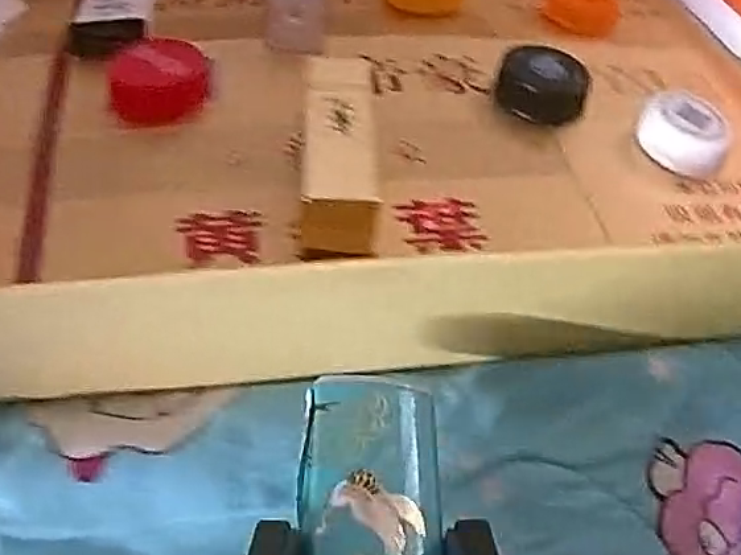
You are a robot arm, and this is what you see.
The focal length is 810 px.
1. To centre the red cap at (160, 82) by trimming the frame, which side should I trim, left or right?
right
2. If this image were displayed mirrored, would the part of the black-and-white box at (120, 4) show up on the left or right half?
right
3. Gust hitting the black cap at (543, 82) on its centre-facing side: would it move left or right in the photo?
right
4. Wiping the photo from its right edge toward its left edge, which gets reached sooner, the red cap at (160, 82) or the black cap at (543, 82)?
the black cap
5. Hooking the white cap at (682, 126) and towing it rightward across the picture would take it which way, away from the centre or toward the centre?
away from the centre
